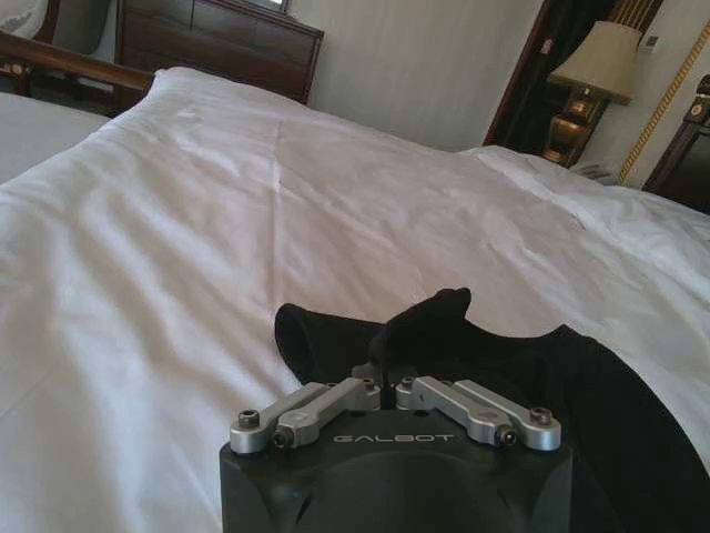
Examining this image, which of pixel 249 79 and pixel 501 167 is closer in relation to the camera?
pixel 501 167

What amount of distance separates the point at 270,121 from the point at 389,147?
0.374 m

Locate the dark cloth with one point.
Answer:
(599, 389)

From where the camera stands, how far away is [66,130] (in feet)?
3.598

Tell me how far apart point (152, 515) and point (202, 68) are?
289.1 cm

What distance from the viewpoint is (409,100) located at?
11.171 feet

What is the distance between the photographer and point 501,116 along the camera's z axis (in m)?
3.455

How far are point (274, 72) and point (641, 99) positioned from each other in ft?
6.780

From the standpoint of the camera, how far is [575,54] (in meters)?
2.227

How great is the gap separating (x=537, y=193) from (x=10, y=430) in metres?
1.338

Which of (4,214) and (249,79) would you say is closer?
(4,214)

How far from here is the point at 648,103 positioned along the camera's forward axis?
2.191 metres

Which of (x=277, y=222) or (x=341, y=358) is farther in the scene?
(x=277, y=222)

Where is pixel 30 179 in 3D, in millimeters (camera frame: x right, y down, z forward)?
(-349, -100, 462)

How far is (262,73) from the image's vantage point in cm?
269.0

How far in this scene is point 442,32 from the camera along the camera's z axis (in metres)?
3.204

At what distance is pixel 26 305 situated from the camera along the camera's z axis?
0.980ft

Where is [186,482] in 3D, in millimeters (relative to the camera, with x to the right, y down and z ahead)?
(-87, 107, 222)
